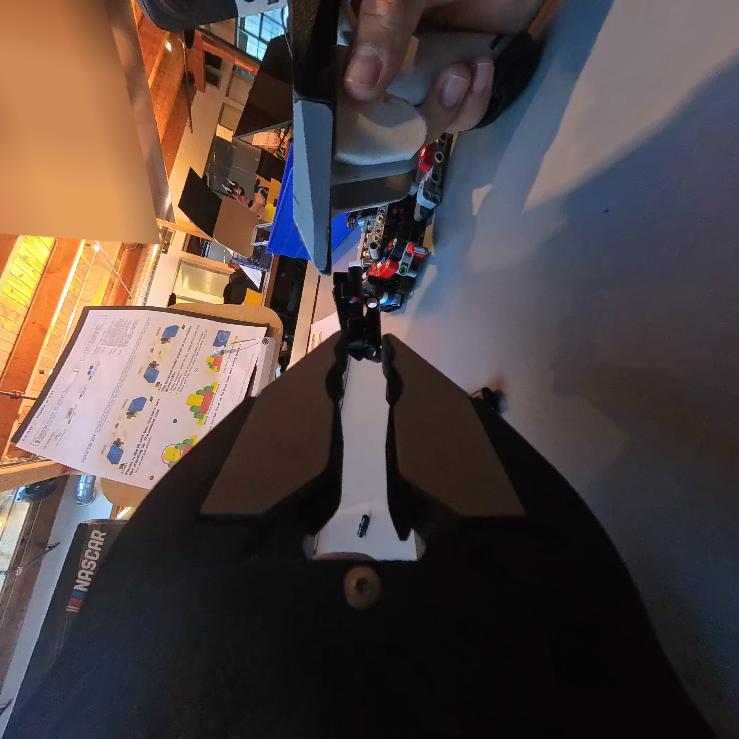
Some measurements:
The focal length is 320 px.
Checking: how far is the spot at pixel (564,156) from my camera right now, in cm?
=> 14.2 centimeters
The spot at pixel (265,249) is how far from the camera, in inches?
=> 80.4 inches
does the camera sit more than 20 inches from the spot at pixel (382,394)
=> no
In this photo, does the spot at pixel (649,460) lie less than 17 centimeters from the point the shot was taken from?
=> yes
